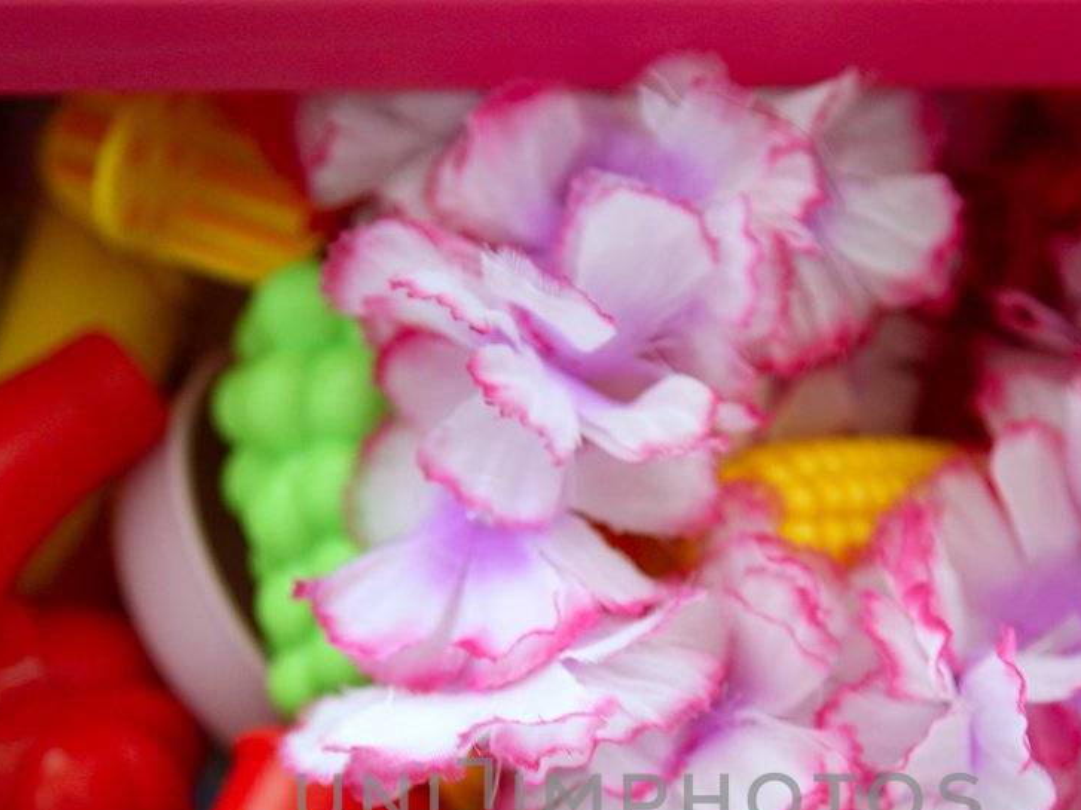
depth excess of the pink toy bowl located at (189, 571) over the spot at (495, 604):
2.9 inches
range the spot at (399, 262) to the pink toy bowl located at (189, 571):
3.6 inches
distant one of the spot at (176, 541), the spot at (399, 262):
the spot at (176, 541)
the spot at (100, 23) camera depth:
17.8 inches
